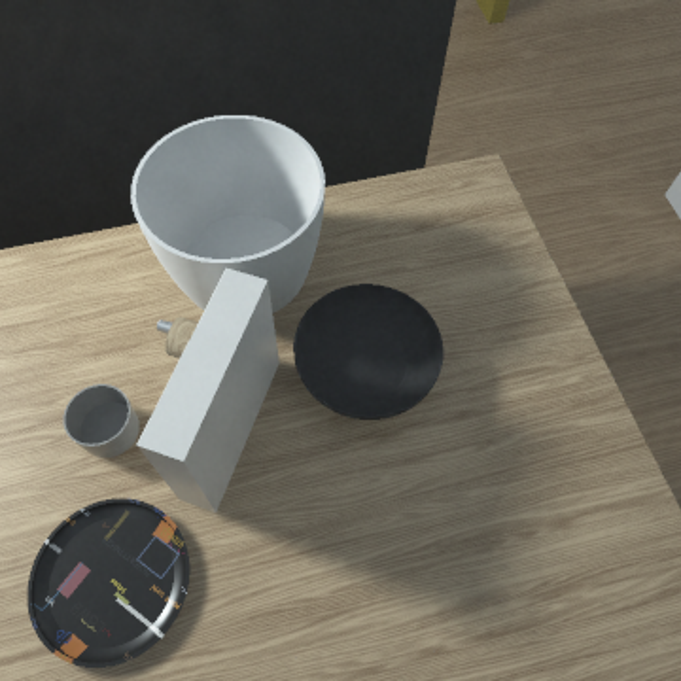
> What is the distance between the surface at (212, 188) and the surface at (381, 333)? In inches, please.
~10.2 inches.
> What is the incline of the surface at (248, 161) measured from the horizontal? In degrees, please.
~83 degrees.
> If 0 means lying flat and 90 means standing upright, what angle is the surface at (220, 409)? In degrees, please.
~90 degrees.
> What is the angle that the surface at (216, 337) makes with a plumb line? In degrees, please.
~90 degrees.
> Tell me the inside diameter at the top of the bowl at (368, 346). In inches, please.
~6.0 inches.
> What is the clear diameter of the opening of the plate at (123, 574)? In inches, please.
~5.4 inches.
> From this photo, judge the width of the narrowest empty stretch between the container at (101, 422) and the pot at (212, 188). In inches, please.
~4.8 inches.
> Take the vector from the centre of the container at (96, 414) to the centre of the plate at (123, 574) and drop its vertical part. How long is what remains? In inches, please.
~5.8 inches.
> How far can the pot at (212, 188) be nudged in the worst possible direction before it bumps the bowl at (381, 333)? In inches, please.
~1.1 inches.
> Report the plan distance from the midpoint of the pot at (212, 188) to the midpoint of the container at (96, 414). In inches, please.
~9.4 inches.
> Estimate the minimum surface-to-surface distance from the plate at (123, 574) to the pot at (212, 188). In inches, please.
~8.3 inches.
